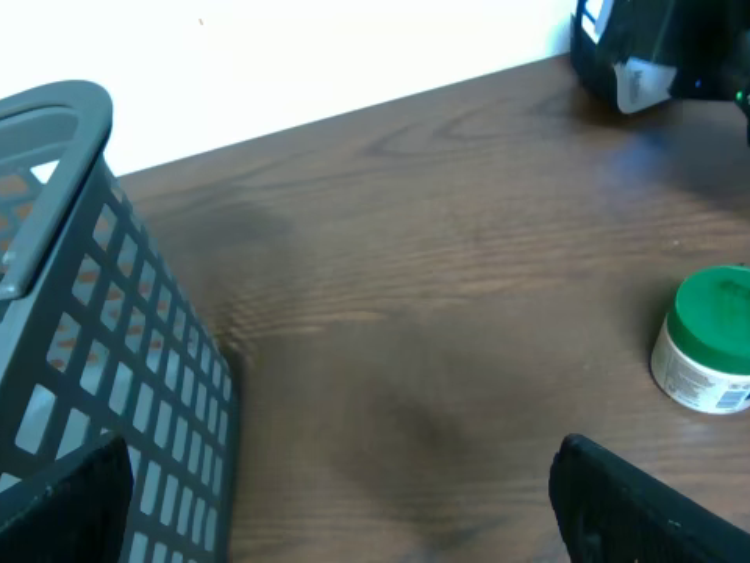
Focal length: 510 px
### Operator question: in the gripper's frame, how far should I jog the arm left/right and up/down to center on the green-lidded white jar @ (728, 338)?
right by 0.229 meters, then down by 0.086 meters

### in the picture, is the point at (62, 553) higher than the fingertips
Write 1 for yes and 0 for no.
0

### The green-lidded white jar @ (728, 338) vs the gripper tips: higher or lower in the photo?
higher

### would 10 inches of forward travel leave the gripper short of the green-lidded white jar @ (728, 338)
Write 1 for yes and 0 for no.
0

